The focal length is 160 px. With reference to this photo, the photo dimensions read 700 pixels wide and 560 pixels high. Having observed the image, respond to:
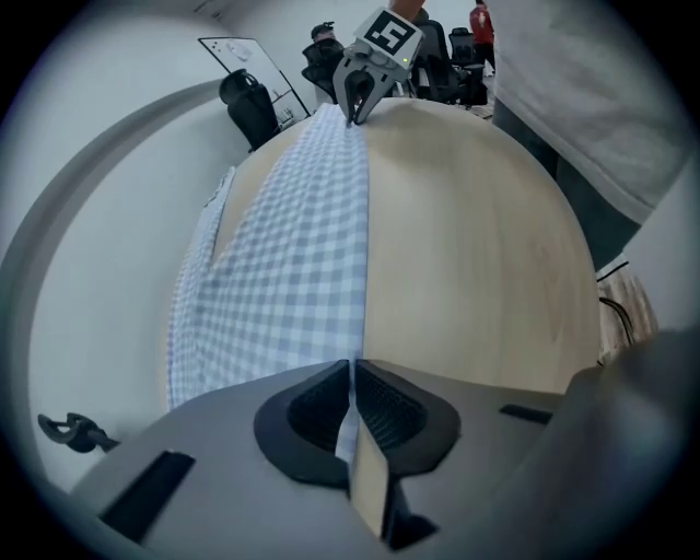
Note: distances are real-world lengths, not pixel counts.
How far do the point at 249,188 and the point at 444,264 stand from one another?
40.5 cm

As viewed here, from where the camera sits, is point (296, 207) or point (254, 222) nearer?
point (296, 207)

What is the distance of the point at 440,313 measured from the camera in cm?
10.3

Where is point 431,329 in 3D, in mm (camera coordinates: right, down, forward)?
(53, 34, 101)

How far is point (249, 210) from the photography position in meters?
0.255

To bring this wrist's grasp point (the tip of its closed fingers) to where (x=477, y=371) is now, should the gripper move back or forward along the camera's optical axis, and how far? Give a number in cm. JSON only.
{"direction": "back", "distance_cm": 2.9}

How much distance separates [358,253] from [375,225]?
3.2 cm

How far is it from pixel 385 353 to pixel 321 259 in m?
0.099

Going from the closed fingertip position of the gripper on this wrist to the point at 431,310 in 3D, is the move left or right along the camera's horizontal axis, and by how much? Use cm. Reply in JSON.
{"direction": "right", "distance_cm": 4.6}

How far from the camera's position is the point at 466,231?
0.112m

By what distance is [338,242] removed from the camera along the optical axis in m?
0.153

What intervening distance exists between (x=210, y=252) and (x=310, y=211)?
240mm

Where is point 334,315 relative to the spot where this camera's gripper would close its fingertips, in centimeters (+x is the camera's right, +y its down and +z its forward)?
(-2.2, -2.4, 1.9)

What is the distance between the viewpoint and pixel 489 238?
0.103 m

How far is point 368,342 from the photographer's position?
4.48 inches

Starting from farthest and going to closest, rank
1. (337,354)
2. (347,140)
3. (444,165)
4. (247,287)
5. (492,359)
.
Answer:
(347,140) > (247,287) > (444,165) > (337,354) > (492,359)

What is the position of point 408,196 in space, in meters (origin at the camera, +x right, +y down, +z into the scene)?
(0.054, -0.079, 0.144)

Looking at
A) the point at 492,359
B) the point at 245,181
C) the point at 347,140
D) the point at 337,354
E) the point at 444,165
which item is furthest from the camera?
the point at 245,181

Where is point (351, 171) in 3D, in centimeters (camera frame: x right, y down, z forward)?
(0.0, -13.7, 18.8)

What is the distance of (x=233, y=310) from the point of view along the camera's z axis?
17.9 cm

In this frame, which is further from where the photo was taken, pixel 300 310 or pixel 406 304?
pixel 300 310

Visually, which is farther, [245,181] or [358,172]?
[245,181]

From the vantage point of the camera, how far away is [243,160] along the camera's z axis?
127.7cm

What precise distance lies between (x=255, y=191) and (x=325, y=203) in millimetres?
216

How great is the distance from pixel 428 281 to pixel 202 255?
1.342 feet

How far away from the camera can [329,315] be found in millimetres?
130

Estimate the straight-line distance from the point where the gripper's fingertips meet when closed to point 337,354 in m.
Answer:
0.020
